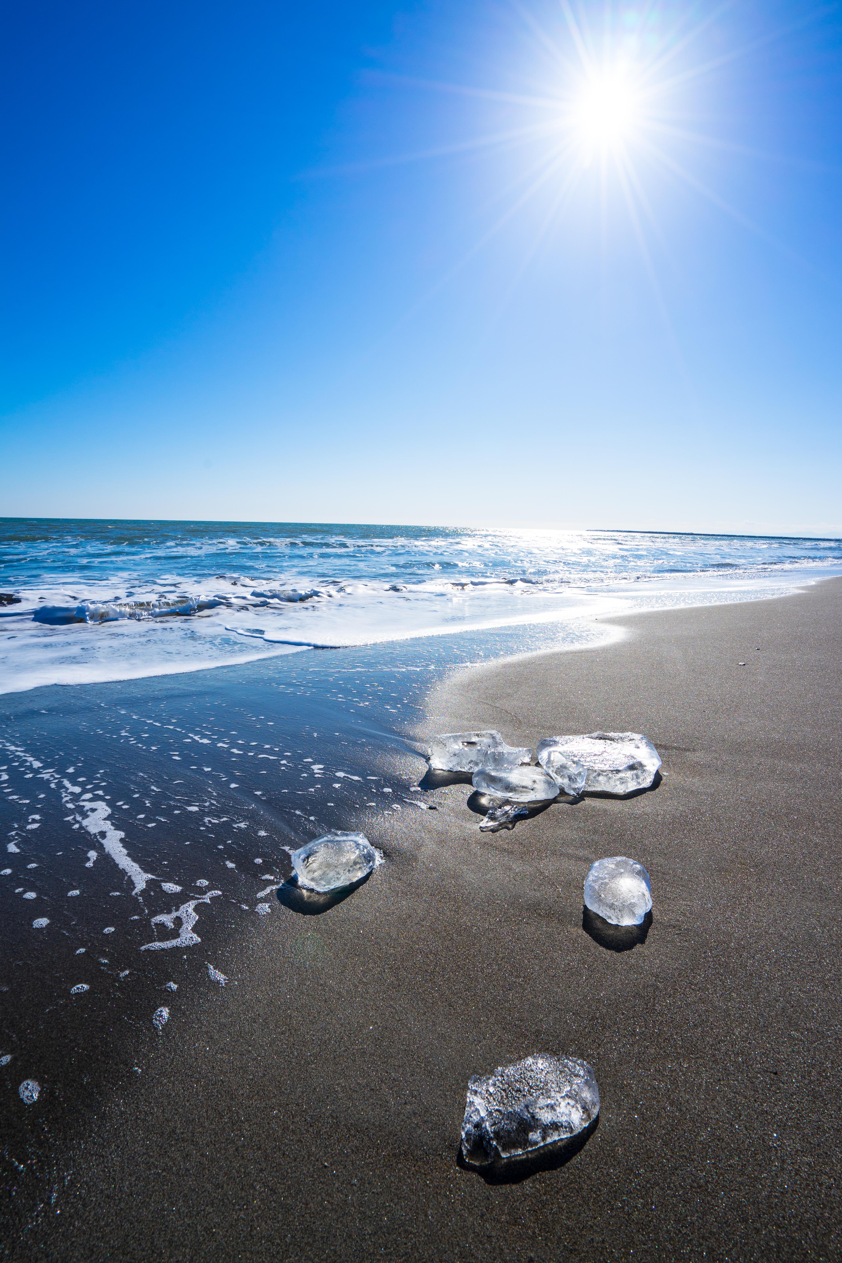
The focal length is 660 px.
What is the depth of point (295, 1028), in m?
1.409
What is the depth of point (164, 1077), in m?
1.307
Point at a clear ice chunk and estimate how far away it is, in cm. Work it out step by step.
Position in the image: (528, 1109)
Edge pixels: (462, 1141), (595, 1078)
Span in the image = sqrt((595 - 462)^2 + (1141 - 1078)^2) = 147 px
Physical span ≈ 27.0 cm
Distance = focal length * physical span / span in the image = 660 * 27.0 / 147 = 121.2 cm
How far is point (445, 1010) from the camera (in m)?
1.431
